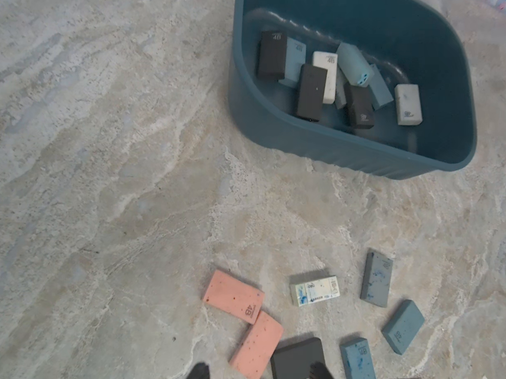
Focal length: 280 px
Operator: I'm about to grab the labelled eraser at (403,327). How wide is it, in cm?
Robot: 2.9
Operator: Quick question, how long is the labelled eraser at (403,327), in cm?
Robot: 4.6
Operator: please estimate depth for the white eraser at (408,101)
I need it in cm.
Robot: 31.9
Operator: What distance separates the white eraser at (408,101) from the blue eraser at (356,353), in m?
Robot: 0.263
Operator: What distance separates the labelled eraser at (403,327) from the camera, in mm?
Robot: 263
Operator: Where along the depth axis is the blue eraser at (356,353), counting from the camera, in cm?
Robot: 24.0
